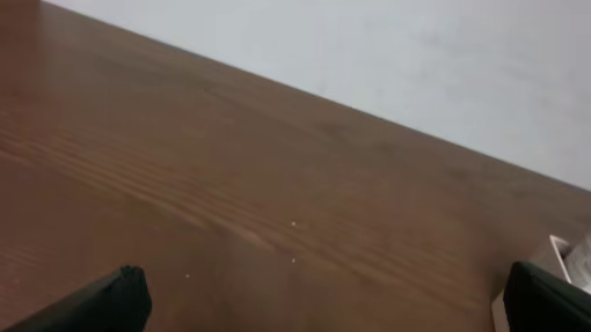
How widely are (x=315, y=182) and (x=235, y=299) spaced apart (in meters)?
0.18

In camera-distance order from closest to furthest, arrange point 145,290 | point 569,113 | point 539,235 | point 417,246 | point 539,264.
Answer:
point 145,290 < point 539,264 < point 417,246 < point 539,235 < point 569,113

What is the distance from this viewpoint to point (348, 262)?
0.34m

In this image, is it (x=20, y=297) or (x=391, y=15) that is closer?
(x=20, y=297)

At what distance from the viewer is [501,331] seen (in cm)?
30.6

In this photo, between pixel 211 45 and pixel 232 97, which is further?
pixel 211 45

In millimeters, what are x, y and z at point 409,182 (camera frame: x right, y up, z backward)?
(148, -21, -479)

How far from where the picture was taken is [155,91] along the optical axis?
496mm

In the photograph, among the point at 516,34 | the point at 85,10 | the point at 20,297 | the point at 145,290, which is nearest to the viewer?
the point at 145,290

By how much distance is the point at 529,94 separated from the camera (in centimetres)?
54.6

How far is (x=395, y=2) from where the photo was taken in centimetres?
52.3

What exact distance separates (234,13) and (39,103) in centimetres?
30.0

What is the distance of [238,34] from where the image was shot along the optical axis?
0.60 metres

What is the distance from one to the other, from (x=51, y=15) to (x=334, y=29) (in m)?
0.45

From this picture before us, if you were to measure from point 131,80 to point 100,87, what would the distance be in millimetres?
44

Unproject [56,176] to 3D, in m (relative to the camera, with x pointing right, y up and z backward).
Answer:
(-0.208, -0.009, -0.339)

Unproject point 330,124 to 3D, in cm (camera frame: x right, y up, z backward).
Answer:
(5.3, 6.2, -55.2)

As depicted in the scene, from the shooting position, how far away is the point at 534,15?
1.607 ft

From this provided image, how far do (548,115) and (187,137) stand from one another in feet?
1.75

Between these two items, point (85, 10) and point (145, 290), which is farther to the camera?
point (85, 10)

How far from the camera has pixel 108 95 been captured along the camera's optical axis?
0.46m

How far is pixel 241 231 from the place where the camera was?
34.1cm

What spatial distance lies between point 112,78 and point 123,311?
479 millimetres
